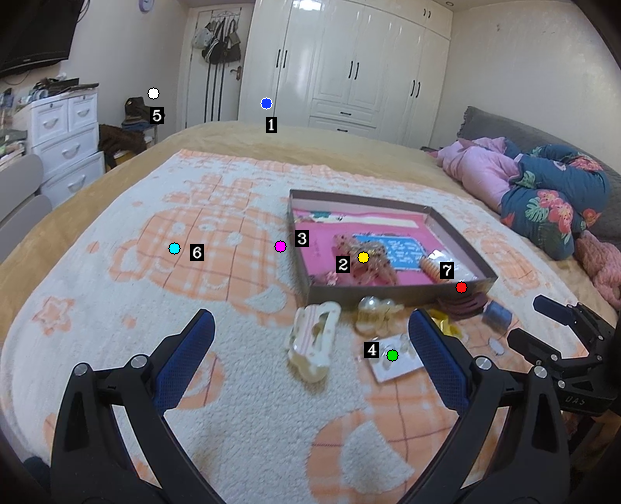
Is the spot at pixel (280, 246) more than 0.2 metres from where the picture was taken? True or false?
true

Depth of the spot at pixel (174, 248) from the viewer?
0.277 metres

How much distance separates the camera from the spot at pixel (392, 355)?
0.190 metres

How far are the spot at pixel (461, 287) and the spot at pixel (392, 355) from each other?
0.150 metres

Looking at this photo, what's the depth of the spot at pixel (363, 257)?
0.287 metres

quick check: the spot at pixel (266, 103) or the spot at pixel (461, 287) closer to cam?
the spot at pixel (461, 287)

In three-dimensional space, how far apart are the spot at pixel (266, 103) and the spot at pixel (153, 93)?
1.338 metres

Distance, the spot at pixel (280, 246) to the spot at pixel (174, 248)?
0.143 metres

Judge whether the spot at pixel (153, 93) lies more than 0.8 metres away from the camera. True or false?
true

